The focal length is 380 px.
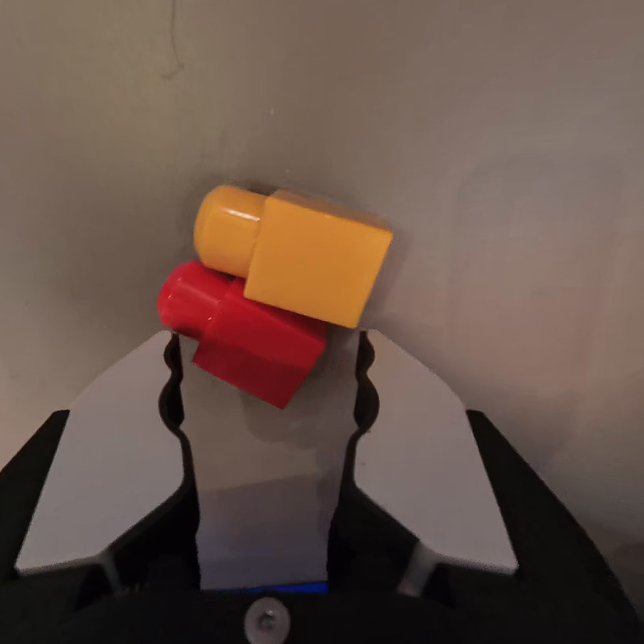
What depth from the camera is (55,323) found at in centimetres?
15.6

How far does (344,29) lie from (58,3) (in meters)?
0.088

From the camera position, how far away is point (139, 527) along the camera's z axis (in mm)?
57

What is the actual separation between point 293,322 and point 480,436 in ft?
0.212

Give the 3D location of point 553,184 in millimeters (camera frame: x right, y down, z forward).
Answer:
(73, -43, 139)

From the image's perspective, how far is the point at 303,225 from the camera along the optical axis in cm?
11.2

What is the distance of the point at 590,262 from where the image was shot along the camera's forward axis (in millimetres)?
149

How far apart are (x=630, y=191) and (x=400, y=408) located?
11.1 centimetres

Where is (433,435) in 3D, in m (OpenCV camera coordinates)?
(0.024, 0.026, 0.084)

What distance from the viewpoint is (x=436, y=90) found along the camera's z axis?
0.129 metres

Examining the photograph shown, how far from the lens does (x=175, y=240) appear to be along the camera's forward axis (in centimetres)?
14.4

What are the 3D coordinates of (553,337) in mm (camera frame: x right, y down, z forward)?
(88, 8, 160)

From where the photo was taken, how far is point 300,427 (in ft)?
0.582

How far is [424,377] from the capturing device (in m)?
0.104

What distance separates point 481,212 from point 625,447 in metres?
0.127

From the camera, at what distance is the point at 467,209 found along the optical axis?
142 millimetres
